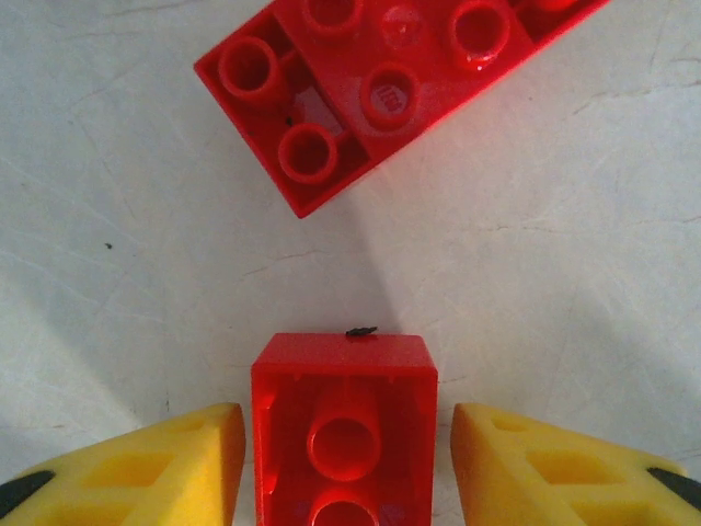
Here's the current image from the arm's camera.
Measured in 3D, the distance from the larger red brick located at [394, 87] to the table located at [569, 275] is 2.2 inches.
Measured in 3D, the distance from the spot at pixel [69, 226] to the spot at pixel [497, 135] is 3.8 inches.
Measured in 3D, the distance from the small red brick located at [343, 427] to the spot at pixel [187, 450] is 1.0 inches.
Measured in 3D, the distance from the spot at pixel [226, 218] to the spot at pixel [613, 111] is 3.3 inches.
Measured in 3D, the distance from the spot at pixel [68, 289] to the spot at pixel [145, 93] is 1.9 inches.
